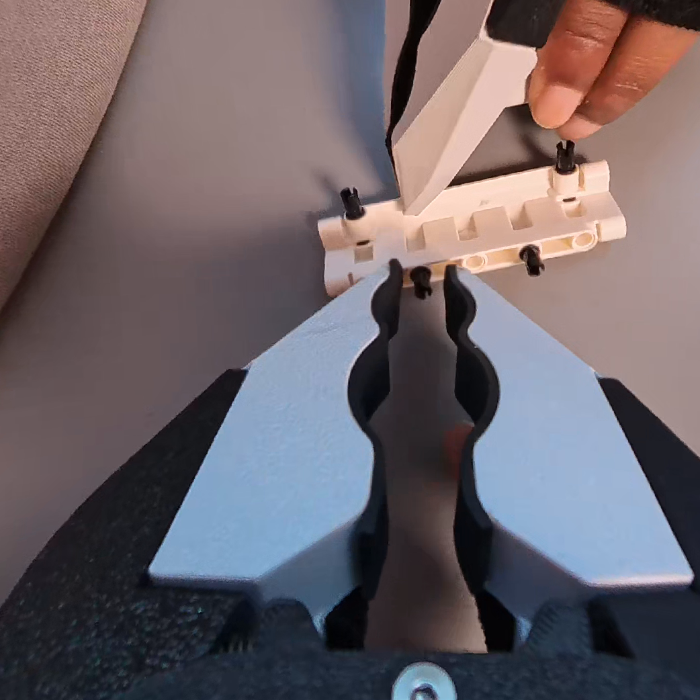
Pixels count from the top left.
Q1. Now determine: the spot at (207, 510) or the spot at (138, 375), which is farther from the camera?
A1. The spot at (138, 375)

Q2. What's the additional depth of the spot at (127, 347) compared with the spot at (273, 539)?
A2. Roughly 4.5in

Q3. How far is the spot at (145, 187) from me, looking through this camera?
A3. Roughly 7.6in

